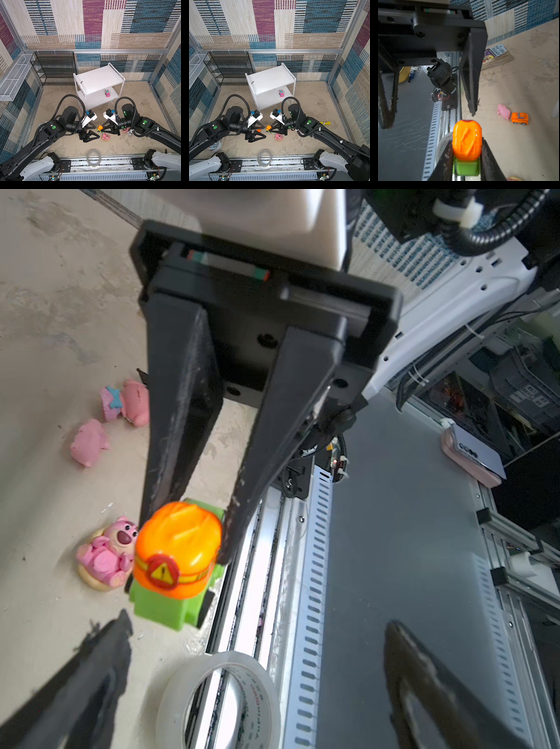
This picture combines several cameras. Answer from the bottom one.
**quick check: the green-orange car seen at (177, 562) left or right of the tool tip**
Left for the green-orange car seen at (177, 562).

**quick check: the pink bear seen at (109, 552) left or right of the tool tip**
Left for the pink bear seen at (109, 552).

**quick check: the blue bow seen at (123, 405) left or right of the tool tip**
Left for the blue bow seen at (123, 405).

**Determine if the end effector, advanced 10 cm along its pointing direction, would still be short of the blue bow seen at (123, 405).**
Yes

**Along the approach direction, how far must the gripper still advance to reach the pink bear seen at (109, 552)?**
15.9 cm from the fingertips.

